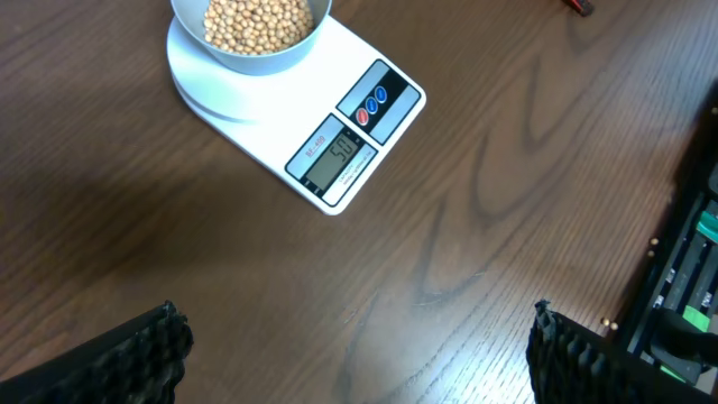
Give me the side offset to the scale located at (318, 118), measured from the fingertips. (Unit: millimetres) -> Left: 39 millimetres.
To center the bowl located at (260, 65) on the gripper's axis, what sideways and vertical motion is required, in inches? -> Left: 3.1 inches and up: 1.7 inches.
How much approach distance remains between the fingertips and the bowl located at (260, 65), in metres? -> 0.228 metres.
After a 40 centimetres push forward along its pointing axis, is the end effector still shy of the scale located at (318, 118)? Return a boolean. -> False
